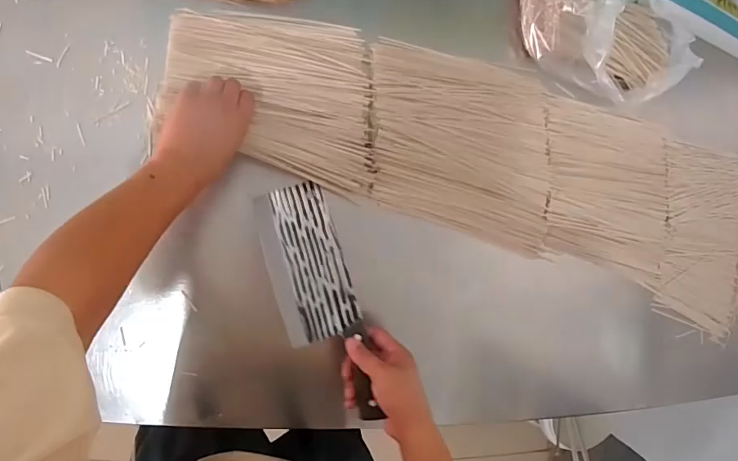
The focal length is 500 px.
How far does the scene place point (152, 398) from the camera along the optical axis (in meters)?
0.595

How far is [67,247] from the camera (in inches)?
12.68

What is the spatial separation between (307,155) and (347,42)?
0.546 ft

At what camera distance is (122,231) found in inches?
14.73

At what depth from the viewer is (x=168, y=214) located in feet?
1.449

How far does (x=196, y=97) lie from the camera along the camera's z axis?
51.0cm

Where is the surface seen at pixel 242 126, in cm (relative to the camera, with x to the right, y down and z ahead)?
(-13.4, -11.7, 53.3)

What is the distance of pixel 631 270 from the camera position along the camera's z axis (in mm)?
750

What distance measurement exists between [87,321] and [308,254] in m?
0.313

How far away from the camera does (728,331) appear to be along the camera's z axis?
0.826 meters

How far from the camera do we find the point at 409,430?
1.706ft

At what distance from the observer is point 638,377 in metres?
1.256

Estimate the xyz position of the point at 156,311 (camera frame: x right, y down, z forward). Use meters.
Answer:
(-0.273, 0.102, 0.603)

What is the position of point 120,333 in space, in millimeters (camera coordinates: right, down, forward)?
(-323, 130, 588)

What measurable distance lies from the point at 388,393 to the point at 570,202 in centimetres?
38.8
